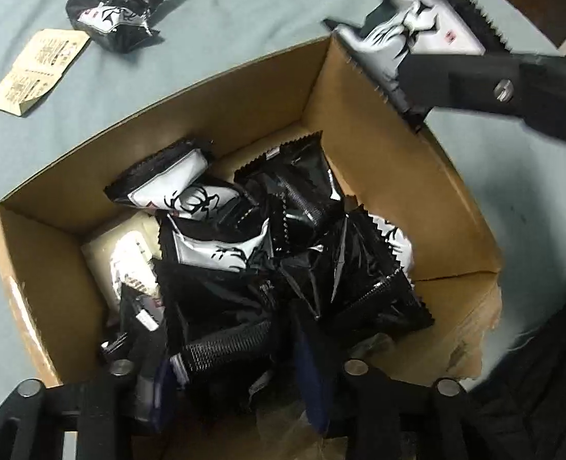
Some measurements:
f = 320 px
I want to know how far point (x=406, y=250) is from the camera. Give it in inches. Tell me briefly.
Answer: Point (x=406, y=250) has a depth from the camera of 5.9 inches.
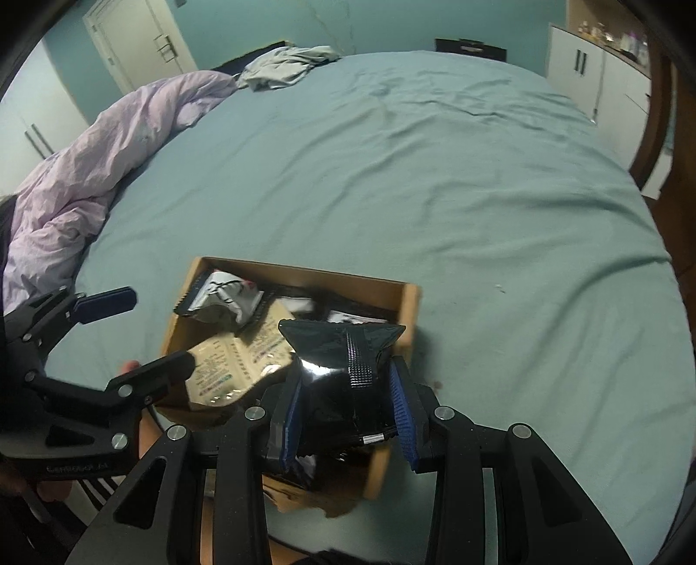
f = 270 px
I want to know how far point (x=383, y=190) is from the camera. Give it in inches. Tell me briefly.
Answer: Point (x=383, y=190) has a depth from the camera of 11.6 inches.
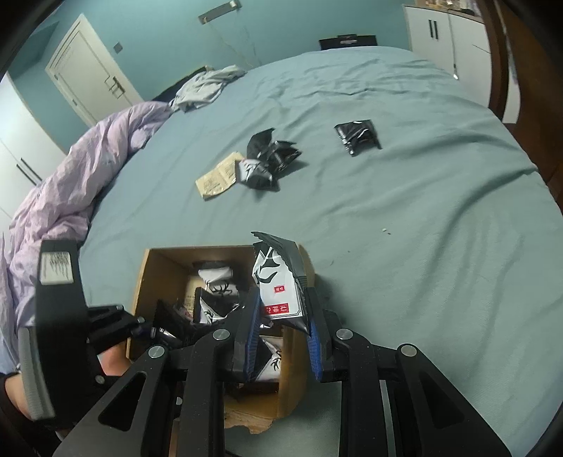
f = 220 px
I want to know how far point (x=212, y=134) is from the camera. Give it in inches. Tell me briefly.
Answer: Point (x=212, y=134) has a depth from the camera of 18.0 inches.
